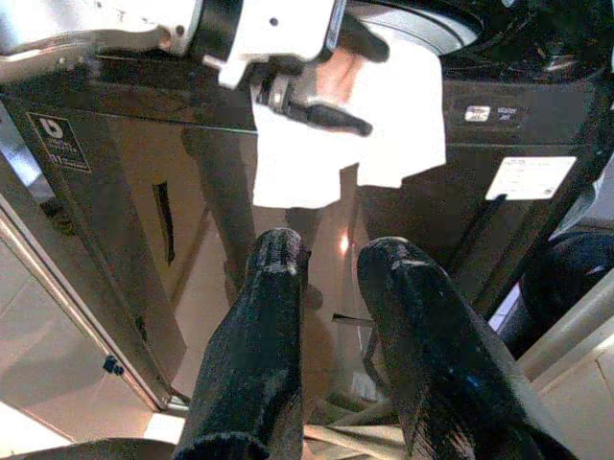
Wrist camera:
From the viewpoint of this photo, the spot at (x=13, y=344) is 49.8cm away.
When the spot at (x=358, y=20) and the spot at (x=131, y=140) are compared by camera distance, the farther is the spot at (x=131, y=140).
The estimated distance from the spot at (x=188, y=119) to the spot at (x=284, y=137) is 10.4cm.
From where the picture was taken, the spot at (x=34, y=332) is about 52.3cm away.
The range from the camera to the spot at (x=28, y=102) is 36.4cm.
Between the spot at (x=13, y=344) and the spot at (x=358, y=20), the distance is 55.8cm.
